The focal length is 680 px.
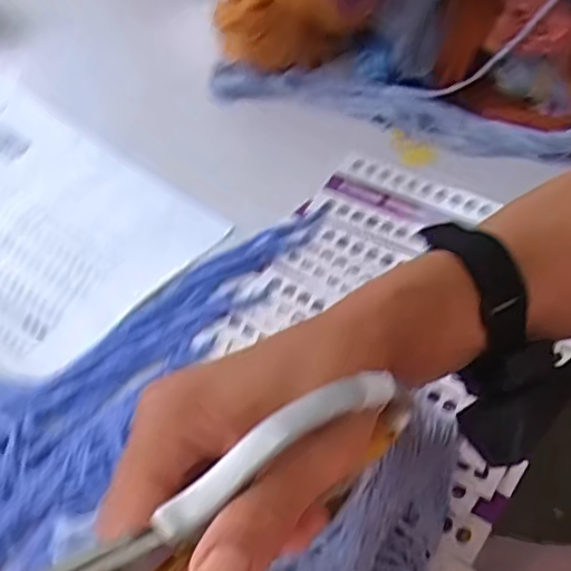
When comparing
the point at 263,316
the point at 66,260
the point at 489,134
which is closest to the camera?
the point at 263,316

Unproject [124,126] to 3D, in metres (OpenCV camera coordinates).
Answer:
(-0.161, -0.156, 0.768)

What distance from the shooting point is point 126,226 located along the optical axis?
60.6cm

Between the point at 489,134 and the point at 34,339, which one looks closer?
the point at 34,339

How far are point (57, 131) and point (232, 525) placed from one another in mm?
562

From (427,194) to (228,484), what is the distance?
464 mm

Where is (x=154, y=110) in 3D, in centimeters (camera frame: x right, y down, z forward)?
(-12.8, -17.0, 75.5)

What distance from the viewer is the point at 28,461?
45.6 centimetres

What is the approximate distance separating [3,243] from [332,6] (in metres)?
0.363

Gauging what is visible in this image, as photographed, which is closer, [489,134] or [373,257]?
[373,257]

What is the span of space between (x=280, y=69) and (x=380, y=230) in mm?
240

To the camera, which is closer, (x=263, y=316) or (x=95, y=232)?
(x=263, y=316)

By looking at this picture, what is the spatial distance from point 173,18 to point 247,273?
403 mm

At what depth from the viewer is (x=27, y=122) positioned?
69.9 cm

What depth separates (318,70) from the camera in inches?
28.35

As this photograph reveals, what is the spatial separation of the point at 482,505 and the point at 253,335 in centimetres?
21.3

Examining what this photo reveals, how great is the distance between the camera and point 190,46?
80.6 centimetres

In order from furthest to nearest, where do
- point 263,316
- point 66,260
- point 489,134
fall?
1. point 489,134
2. point 66,260
3. point 263,316

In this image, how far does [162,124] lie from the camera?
29.82 inches

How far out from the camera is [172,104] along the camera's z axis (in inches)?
29.54

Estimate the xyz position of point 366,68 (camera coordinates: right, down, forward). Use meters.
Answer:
(0.082, -0.204, 0.704)

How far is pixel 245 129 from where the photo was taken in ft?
2.418

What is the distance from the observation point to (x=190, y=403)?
23.0 cm
